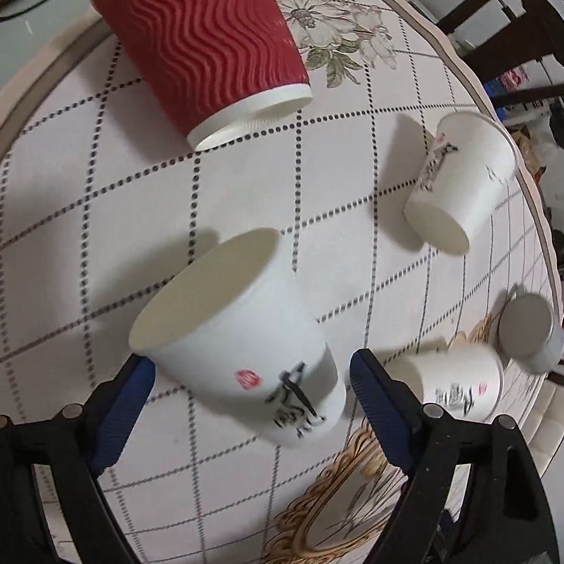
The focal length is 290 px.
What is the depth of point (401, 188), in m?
0.17
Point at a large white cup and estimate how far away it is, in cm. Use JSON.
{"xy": [231, 330], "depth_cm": 8.3}
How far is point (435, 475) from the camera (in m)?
0.04
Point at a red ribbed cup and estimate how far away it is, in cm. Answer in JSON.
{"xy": [214, 84], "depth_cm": 8.6}
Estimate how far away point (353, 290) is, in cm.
16.9
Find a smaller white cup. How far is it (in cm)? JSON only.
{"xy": [463, 379], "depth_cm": 14.1}
